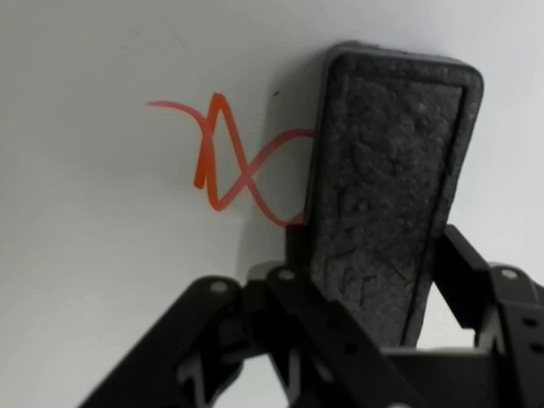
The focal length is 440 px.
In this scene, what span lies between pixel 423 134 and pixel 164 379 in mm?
111

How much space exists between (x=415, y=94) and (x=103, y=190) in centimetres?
14.5

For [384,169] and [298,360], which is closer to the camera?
[298,360]

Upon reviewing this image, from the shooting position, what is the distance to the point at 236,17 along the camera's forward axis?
174 mm

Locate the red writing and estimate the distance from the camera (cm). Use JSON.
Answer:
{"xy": [247, 175], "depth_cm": 20.3}

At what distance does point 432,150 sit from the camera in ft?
0.489

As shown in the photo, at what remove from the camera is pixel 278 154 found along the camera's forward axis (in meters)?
0.198

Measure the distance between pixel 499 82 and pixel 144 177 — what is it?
160mm

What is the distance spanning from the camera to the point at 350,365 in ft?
0.269

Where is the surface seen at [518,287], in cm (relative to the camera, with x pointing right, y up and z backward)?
(6.6, -2.3, -11.5)

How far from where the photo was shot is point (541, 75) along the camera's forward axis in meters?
0.178

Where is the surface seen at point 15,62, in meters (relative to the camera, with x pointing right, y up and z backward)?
(-0.105, 0.058, -0.184)

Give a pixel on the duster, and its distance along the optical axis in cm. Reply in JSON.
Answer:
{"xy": [390, 165], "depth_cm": 15.1}

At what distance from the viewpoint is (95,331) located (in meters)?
0.246

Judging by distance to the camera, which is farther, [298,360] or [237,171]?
[237,171]

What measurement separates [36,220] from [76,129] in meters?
0.053

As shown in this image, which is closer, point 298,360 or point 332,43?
point 298,360

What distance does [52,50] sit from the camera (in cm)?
18.2

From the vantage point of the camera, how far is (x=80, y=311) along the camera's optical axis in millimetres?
240
